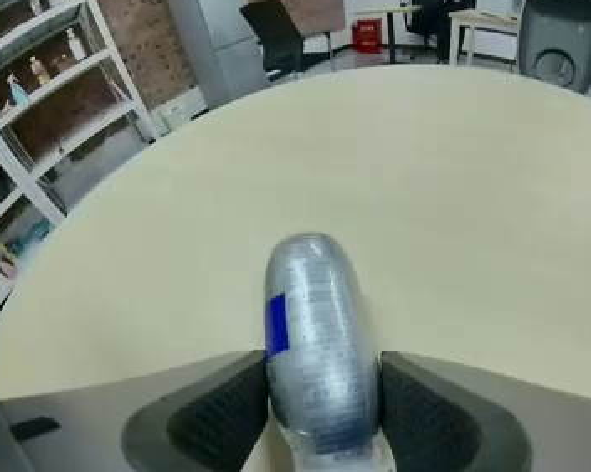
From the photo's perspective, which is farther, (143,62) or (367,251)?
(143,62)

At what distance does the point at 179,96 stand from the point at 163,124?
1.189 feet

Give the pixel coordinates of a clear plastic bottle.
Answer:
(320, 352)

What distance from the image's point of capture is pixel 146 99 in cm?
219.0

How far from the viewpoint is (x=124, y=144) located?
219.5 centimetres

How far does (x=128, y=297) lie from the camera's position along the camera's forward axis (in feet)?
0.580

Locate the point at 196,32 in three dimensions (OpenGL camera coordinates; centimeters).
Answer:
(-95.1, 184.3, -190.0)

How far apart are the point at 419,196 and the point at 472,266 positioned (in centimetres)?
7.0

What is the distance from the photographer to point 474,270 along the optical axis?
5.46 inches

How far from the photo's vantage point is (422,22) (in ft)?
8.639

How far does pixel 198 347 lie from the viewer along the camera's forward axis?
149 mm

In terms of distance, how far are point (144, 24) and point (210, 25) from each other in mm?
716

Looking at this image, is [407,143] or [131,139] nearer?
[407,143]

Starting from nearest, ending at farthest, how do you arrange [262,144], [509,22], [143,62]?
[262,144]
[509,22]
[143,62]

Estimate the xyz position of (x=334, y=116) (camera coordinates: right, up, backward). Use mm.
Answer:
(44, 145, -286)

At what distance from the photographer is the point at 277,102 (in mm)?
347

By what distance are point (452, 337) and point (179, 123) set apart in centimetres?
240.3

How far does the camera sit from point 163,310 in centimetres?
16.9
